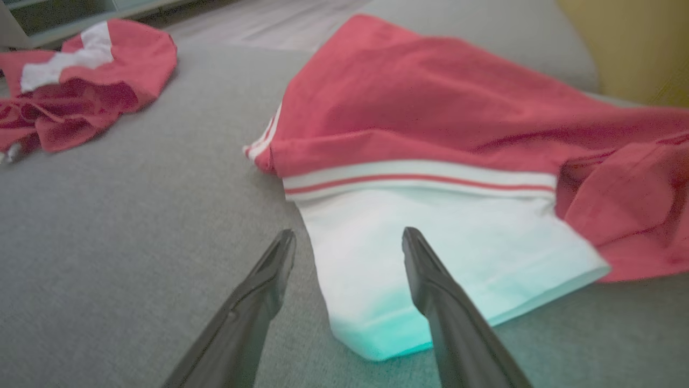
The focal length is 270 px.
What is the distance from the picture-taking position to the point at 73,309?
0.146 m

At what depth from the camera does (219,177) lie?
194 millimetres

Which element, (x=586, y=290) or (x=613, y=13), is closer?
(x=586, y=290)

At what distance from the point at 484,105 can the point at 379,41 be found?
0.272 ft

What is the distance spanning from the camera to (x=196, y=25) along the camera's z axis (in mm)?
1884

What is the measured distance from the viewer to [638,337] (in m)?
0.116

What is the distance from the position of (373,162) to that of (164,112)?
0.226 metres

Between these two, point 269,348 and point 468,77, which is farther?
point 468,77

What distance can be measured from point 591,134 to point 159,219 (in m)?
0.284

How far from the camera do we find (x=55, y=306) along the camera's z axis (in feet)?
0.485

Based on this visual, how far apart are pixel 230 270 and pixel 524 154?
0.187m

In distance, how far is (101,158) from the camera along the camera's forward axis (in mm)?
218

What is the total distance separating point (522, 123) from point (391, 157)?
0.081 meters

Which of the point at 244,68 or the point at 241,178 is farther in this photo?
the point at 244,68

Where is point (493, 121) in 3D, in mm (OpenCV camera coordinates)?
(91, -58, 160)

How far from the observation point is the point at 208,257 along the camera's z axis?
155 millimetres

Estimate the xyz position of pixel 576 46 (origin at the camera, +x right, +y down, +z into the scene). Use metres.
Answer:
(0.468, -0.343, 0.509)

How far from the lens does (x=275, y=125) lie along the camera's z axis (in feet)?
0.647

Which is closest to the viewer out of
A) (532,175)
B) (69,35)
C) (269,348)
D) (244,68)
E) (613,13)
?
(269,348)

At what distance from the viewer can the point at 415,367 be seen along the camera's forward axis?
4.58 inches

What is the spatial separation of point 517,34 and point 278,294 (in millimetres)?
645

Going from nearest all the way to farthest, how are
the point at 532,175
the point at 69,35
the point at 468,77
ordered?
the point at 532,175 < the point at 468,77 < the point at 69,35

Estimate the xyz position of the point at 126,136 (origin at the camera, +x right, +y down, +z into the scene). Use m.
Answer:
(-0.198, -0.072, 0.236)
